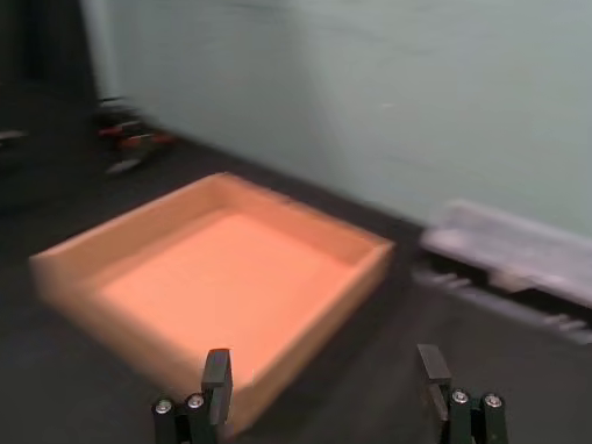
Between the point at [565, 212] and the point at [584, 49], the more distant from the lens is the point at [565, 212].
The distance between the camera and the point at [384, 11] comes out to 71 centimeters.
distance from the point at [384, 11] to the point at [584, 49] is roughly 29 centimeters
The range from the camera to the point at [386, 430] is 30 centimeters.
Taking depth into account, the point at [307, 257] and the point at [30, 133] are 44 centimeters apart.
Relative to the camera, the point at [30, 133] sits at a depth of 62 centimeters.
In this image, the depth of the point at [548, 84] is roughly 63 centimeters.
